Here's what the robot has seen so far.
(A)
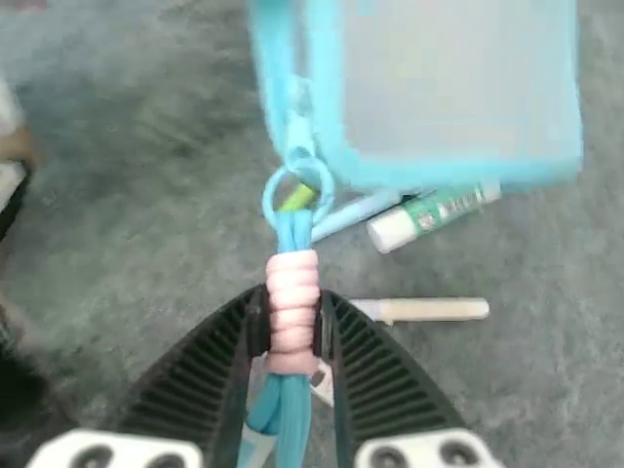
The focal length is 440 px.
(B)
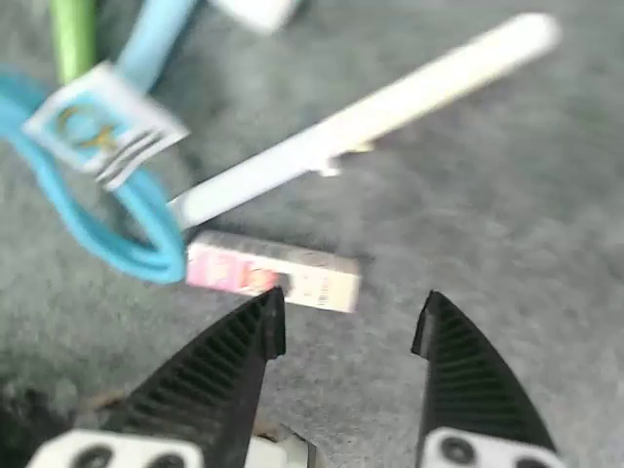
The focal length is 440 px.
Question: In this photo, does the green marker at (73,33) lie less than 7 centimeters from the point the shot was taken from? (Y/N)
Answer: N

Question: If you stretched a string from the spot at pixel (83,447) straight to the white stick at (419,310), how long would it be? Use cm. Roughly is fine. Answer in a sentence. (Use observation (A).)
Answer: The real-world distance between the spot at pixel (83,447) and the white stick at (419,310) is approximately 22 centimeters.

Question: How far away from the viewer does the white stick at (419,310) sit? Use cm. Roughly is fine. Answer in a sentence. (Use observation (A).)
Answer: In camera coordinates, the white stick at (419,310) has a depth of 27 centimeters.

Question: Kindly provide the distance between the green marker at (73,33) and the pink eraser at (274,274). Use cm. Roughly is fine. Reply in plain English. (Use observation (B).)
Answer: Straight-line distance, the green marker at (73,33) to the pink eraser at (274,274): 10 centimeters.

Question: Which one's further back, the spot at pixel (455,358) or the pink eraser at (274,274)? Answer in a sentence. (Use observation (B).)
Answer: Given the spot at pixel (455,358) and the pink eraser at (274,274), the farther one from the lens is the pink eraser at (274,274).

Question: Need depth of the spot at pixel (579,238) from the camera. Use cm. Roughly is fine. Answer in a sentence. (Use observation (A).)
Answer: In camera coordinates, the spot at pixel (579,238) has a depth of 29 centimeters.

